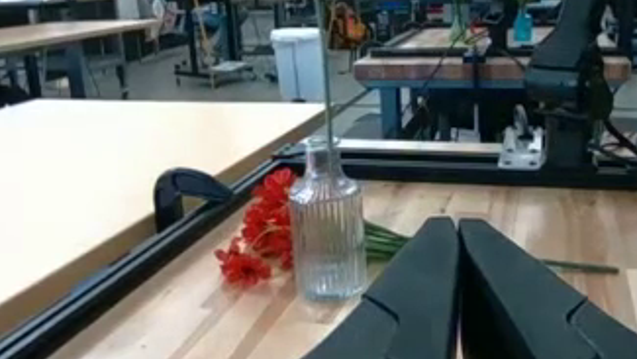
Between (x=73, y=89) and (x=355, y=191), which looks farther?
(x=73, y=89)

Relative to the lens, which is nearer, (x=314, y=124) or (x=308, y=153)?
(x=308, y=153)

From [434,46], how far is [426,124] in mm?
270

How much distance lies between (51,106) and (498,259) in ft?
4.826

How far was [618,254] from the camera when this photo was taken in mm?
544

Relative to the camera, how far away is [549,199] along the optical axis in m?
0.681

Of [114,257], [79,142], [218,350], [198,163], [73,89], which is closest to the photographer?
[218,350]

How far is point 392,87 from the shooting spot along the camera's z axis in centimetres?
185.7

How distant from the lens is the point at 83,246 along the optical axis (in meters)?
0.685

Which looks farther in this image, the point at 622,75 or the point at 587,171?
the point at 622,75

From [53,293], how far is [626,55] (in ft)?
5.097

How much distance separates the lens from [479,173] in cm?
74.7

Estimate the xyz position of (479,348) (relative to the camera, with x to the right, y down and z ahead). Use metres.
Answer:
(0.022, 0.023, 0.085)

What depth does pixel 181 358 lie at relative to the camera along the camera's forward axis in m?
0.464

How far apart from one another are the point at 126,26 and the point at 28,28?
0.474 meters

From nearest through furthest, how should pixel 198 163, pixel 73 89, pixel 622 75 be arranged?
pixel 198 163 < pixel 622 75 < pixel 73 89

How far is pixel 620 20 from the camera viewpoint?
1653 millimetres

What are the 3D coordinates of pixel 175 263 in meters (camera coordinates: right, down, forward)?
(-0.128, 0.076, 0.608)

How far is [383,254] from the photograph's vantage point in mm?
577

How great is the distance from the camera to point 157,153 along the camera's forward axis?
100.2cm

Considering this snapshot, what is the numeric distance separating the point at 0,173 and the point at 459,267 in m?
0.987

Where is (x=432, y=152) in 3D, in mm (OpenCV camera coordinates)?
(153, -37, 837)

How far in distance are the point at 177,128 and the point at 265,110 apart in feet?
0.597
